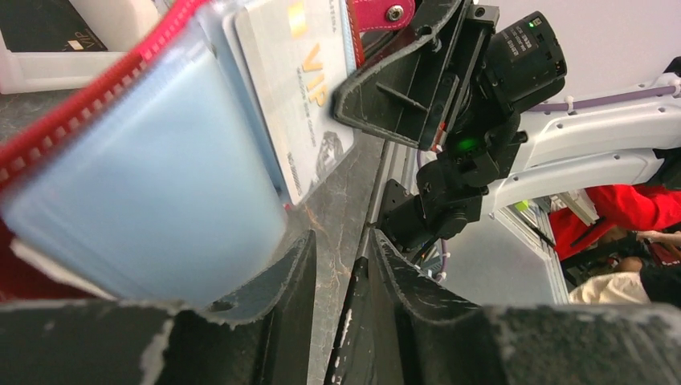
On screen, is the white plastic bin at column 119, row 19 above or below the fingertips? above
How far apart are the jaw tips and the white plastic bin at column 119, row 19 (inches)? 13.4 inches
